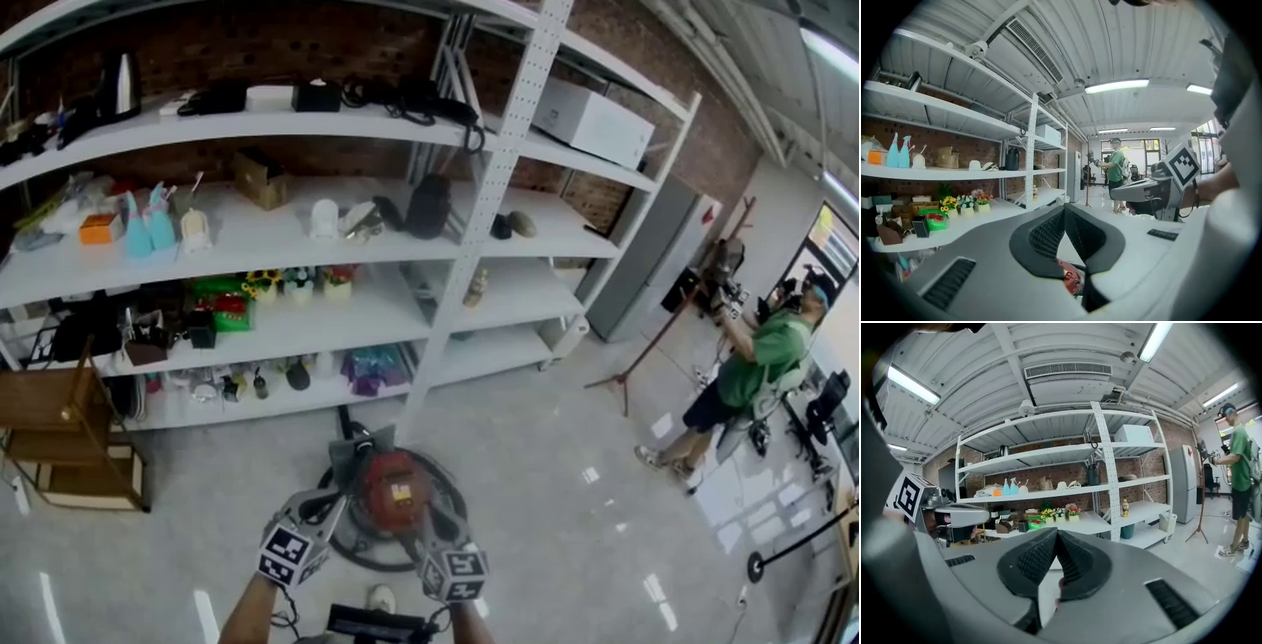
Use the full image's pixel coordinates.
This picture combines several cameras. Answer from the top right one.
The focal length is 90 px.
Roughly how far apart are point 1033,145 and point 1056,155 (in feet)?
6.09

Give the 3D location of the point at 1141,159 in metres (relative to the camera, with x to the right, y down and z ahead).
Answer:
(4.579, 0.016, 4.492)

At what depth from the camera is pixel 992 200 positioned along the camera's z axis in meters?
1.03

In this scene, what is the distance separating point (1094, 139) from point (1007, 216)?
5.62 metres

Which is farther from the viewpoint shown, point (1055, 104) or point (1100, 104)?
point (1100, 104)

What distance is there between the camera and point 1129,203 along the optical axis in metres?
0.19

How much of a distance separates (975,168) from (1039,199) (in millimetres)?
941

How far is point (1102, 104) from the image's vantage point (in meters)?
2.51

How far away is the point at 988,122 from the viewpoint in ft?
1.93

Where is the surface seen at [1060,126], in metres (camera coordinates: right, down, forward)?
(-0.028, -0.652, 1.814)

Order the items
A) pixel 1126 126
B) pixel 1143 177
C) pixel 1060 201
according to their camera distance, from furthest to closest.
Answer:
pixel 1143 177
pixel 1126 126
pixel 1060 201

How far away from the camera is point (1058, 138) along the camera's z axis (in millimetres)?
1680

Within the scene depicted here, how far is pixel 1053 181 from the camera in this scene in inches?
107.40

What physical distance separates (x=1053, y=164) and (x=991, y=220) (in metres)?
2.14

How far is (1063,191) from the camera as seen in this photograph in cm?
181.4

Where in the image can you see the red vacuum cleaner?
(1070,279)

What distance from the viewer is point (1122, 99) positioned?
212.9cm

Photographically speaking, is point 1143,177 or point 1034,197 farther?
point 1143,177
